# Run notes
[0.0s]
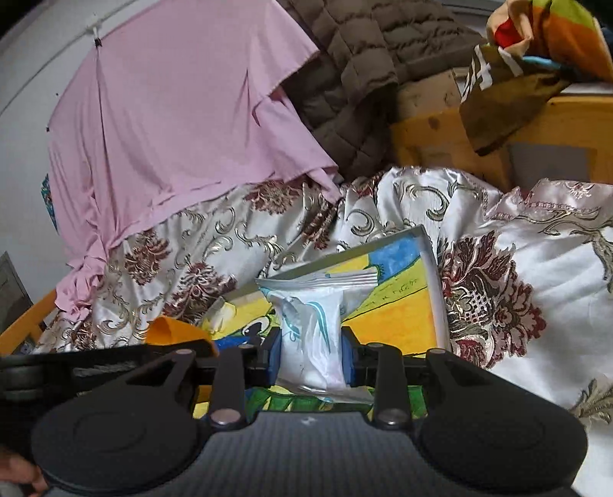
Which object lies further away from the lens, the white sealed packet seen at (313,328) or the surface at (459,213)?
That's the surface at (459,213).
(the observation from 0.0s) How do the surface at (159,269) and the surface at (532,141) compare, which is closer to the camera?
Going with the surface at (532,141).
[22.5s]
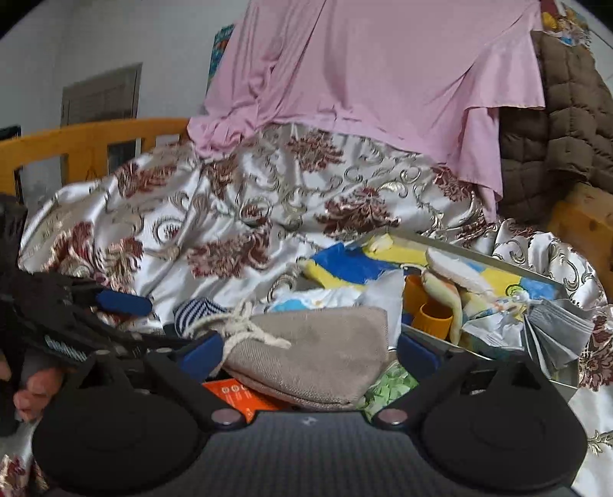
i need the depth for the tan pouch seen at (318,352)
Somewhere near 18.2 centimetres.
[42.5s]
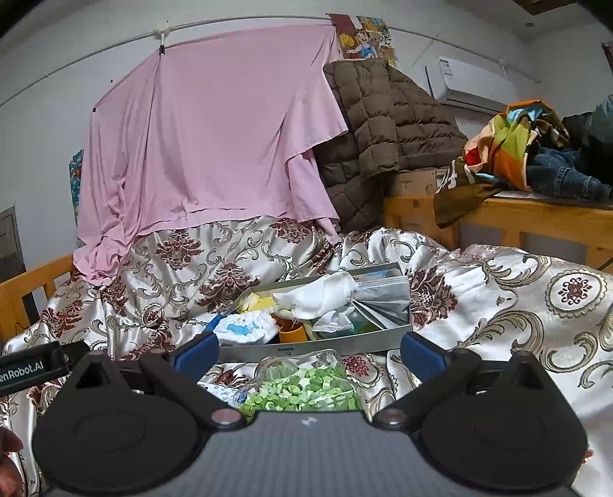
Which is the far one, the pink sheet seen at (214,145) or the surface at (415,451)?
I'd go with the pink sheet seen at (214,145).
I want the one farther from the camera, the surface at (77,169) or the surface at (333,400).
The surface at (77,169) is more distant.
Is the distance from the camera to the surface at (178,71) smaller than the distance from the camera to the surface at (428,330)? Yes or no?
No
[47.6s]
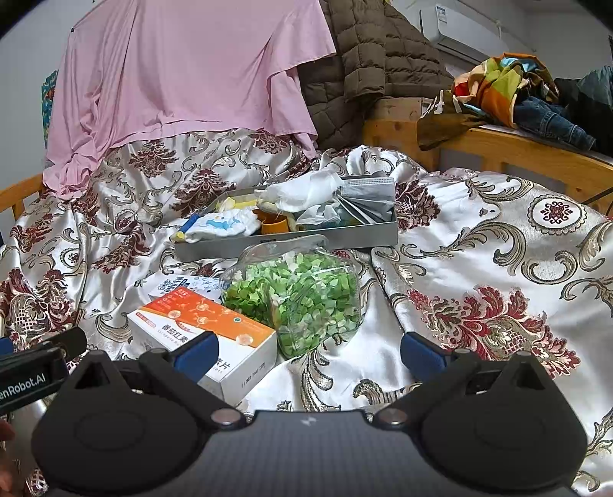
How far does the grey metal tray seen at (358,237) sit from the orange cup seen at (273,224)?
Just about 13.9 centimetres.
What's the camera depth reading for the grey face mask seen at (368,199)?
Close to 41.3 centimetres.
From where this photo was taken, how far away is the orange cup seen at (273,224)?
Close to 44.7 centimetres.
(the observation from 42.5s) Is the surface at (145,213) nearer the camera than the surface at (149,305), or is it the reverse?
the surface at (149,305)
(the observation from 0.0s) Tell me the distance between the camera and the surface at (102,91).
It's 76.5 centimetres away.
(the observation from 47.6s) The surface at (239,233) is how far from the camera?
The depth is 43.3 centimetres.
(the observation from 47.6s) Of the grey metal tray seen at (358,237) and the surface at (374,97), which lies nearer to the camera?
The grey metal tray seen at (358,237).
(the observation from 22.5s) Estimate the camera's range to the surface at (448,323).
Around 26.7 centimetres.
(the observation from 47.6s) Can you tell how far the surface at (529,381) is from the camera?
I'd say 6.3 centimetres.
